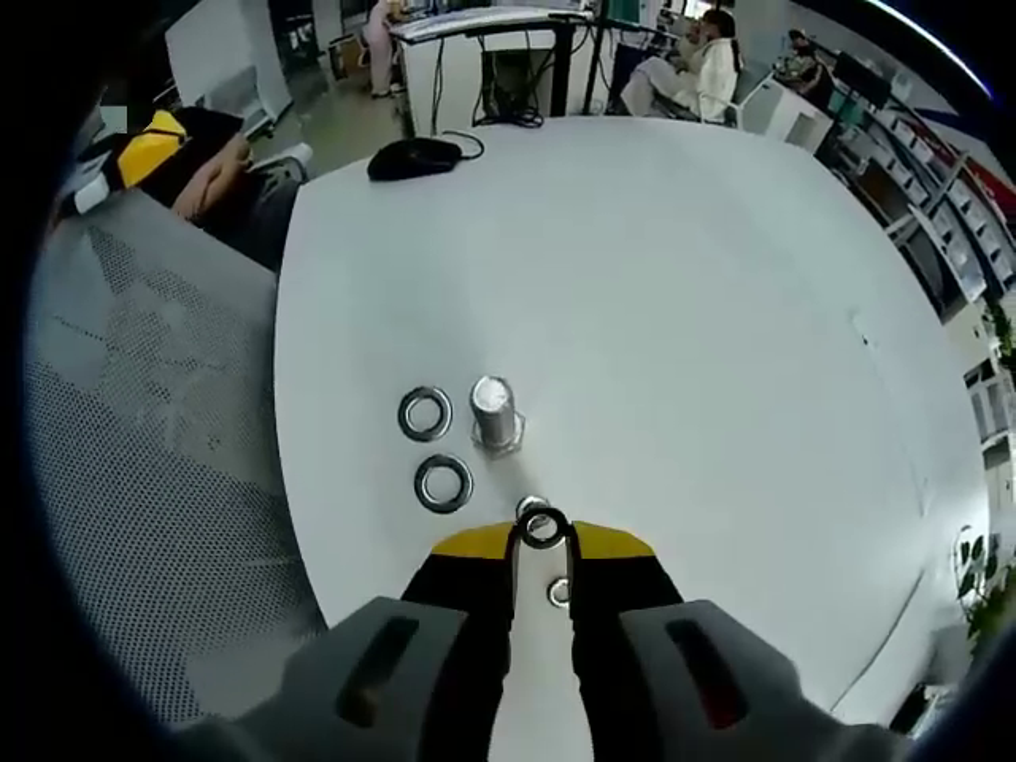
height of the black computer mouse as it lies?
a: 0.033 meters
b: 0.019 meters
a
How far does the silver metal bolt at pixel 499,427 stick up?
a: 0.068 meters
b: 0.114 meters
a
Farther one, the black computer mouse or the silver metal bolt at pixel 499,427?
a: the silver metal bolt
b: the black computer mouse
b
